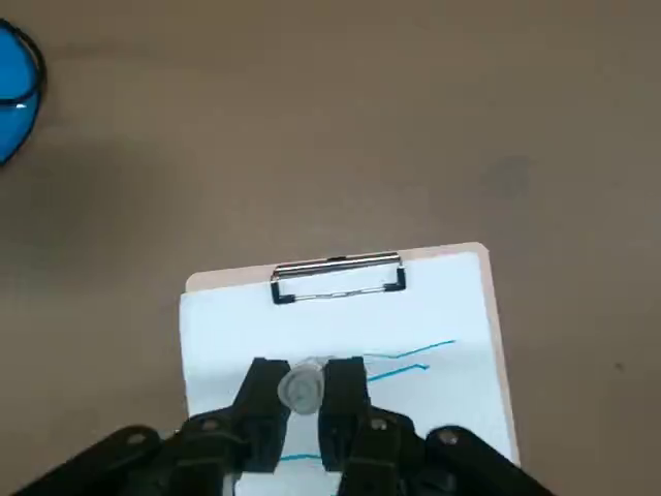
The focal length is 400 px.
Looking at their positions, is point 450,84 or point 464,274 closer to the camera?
point 464,274

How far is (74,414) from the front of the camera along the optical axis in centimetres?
27.8

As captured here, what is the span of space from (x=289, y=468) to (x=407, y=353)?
0.113 meters

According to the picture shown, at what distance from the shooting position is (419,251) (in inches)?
11.59

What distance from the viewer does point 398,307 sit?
286 millimetres

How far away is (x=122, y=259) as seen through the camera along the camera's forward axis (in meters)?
0.293

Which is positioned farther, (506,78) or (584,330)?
(506,78)

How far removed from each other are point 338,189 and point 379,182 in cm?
3.2

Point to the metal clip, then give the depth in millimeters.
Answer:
[338, 277], 288 millimeters

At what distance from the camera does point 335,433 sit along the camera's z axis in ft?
0.352

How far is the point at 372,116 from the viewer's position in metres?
0.310

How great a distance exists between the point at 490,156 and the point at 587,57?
0.390ft

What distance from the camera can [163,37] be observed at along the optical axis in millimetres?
317

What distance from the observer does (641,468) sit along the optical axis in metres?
0.278

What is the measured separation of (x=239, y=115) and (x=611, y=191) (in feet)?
0.962

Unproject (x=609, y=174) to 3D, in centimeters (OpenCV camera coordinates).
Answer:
(21.4, -6.1, 30.6)

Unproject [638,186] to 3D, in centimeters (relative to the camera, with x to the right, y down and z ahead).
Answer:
(23.5, -5.1, 30.5)
